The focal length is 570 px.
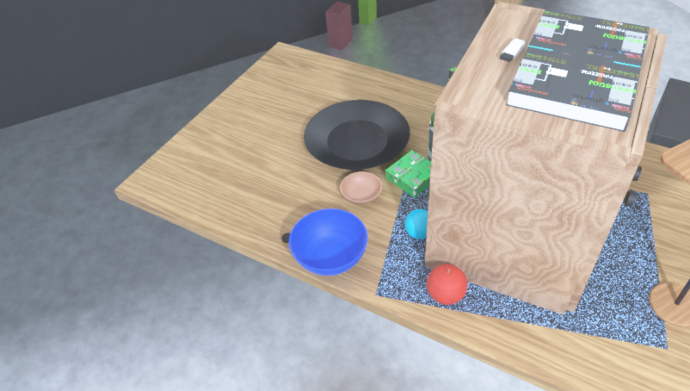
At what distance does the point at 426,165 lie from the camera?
117.5cm

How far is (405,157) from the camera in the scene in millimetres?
1196

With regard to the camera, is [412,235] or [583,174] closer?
[583,174]

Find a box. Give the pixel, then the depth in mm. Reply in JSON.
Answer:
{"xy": [410, 173], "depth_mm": 1162}

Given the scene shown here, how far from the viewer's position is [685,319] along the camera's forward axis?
921mm

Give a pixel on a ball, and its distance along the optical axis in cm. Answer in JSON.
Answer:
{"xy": [416, 224], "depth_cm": 104.0}

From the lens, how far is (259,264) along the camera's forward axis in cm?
224.2

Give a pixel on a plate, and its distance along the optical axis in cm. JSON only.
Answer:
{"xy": [356, 134], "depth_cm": 128.9}

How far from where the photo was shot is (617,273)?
0.998 m

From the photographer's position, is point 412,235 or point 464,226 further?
point 412,235

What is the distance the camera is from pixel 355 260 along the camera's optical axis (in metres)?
0.987

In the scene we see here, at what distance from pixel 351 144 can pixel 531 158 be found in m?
0.570

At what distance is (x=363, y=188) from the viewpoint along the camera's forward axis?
1174mm

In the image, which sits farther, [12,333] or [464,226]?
[12,333]

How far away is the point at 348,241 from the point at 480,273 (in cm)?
25.3

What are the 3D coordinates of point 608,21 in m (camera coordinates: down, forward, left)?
(-0.259, 0.844, -0.394)

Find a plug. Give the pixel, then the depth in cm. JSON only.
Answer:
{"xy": [512, 50], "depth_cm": 83.1}

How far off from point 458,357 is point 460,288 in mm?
1076

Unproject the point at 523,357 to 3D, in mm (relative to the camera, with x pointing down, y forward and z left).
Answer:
(259, 903, -285)

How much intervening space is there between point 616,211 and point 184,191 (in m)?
0.834

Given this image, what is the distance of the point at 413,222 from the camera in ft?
3.423
